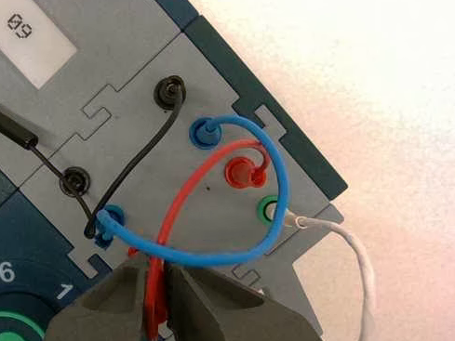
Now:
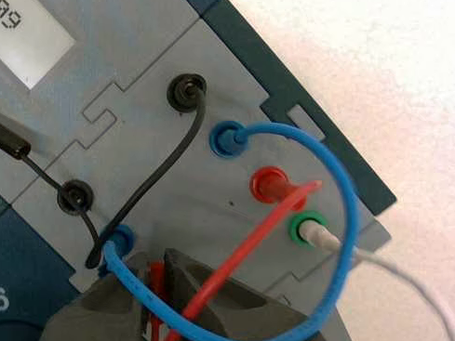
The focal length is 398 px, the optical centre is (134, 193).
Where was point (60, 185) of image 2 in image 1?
[61, 172]
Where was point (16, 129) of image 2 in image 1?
[25, 124]
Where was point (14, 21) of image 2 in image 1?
[26, 32]
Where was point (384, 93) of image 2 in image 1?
[348, 101]
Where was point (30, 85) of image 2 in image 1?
[38, 86]
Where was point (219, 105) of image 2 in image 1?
[196, 104]
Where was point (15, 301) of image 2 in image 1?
[20, 274]
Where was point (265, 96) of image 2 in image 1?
[236, 97]
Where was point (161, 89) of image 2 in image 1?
[149, 90]
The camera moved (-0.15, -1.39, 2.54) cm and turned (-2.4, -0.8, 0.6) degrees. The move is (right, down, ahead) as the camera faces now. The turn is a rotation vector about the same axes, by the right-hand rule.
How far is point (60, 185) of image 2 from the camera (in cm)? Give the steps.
Match in image 1: (61, 172)
Lens distortion: small
Without the rotation = (61, 172) rotated by (2.4, 0.8, -0.6) degrees = (66, 156)
Parallax in y = 156 - 185 = -29 px
Pixels from centre = 156 - 193 = -37 px
Depth = (focal length × move down - pixels from centre × move ahead) / parallax = (398 × (-1.39) - (-37) × 2.54) / (-29) = (-553.22 - (-93.98)) / (-29) = -459.24 / (-29) = 15.8 cm
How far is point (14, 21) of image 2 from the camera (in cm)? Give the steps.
Match in image 1: (26, 32)
Lens distortion: small
Without the rotation = (26, 32) rotated by (2.4, 0.8, -0.6) degrees = (28, 14)
Parallax in x = 28 - 14 = 14 px
Pixels from centre = 28 - 134 = -106 px
Depth = (focal length × move right - pixels from centre × move ahead) / parallax = (398 × (-0.15) - (-106) × 2.54) / 14 = (-59.7 - (-269.24)) / 14 = 209.54 / 14 = 15.0 cm
